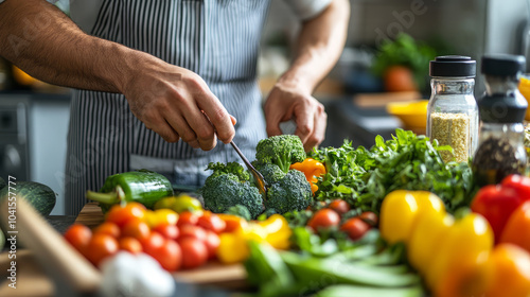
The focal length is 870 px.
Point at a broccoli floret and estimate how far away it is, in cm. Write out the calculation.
Location: (230, 194)
Edges: (200, 188), (262, 202)
Span in pixels = √((262 − 200)² + (202 − 188)²) = 64 px
Real span ≈ 9.9 cm
Depth = focal length × real span / span in pixels = 870 × 9.9 / 64 = 134.6 cm
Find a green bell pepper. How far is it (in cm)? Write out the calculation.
Location: (133, 189)
Edges: (86, 194), (171, 185)
Span in pixels = √((171 − 86)² + (194 − 185)²) = 85 px
Real span ≈ 13.5 cm
Depth = focal length × real span / span in pixels = 870 × 13.5 / 85 = 138.2 cm
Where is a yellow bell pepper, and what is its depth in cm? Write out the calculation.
Location: (460, 249)
Edges: (427, 284), (486, 220)
Span in pixels = √((486 − 427)² + (284 − 220)²) = 87 px
Real span ≈ 10.4 cm
Depth = focal length × real span / span in pixels = 870 × 10.4 / 87 = 104.0 cm
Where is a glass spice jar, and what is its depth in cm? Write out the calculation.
Location: (453, 106)
Edges: (451, 56), (457, 161)
Span in pixels = √((457 − 451)² + (161 − 56)²) = 105 px
Real span ≈ 17.5 cm
Depth = focal length × real span / span in pixels = 870 × 17.5 / 105 = 145.0 cm
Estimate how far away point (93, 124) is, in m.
1.77
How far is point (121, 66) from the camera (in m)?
1.41
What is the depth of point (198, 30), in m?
1.73
